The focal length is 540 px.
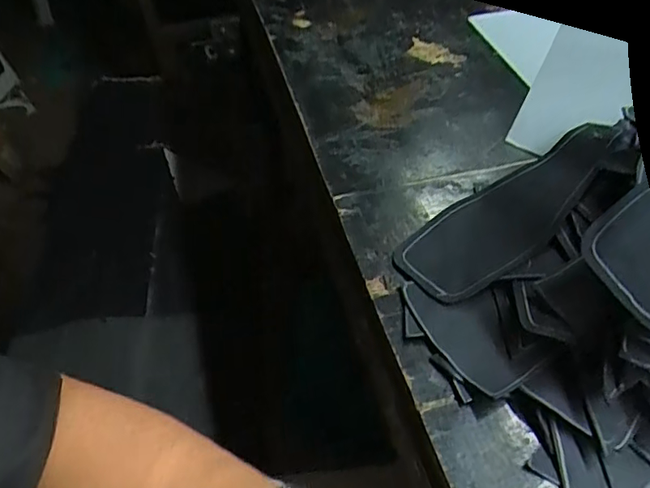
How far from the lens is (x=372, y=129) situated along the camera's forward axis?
18.16 inches

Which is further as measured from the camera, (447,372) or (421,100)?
(421,100)

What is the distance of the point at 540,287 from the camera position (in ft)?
1.044

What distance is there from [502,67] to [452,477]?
379 mm

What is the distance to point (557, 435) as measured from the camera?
294mm

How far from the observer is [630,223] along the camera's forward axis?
0.915 ft

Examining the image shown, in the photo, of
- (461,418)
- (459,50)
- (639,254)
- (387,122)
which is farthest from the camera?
(459,50)

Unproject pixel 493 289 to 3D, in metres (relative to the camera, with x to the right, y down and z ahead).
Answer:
(0.108, 0.029, 0.344)

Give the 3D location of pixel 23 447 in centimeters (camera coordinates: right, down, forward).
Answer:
(-13.5, 9.1, 24.1)

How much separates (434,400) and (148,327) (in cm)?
42.6

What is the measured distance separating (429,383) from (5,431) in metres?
0.220

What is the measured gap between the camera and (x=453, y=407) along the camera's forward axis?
0.311m

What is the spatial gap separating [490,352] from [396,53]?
314mm

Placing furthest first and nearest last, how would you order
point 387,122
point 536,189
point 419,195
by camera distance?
1. point 387,122
2. point 419,195
3. point 536,189

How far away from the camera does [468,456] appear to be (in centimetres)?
29.3

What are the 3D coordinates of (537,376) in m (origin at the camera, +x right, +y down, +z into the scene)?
(0.123, 0.076, 0.309)

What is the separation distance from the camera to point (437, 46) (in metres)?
0.534

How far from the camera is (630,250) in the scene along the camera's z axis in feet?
0.904

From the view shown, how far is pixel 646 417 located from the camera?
287 millimetres

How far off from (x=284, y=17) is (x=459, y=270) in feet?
1.121

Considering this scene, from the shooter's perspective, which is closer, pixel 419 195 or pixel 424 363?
pixel 424 363

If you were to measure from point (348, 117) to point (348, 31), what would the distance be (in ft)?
0.443

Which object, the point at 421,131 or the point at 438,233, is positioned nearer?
the point at 438,233
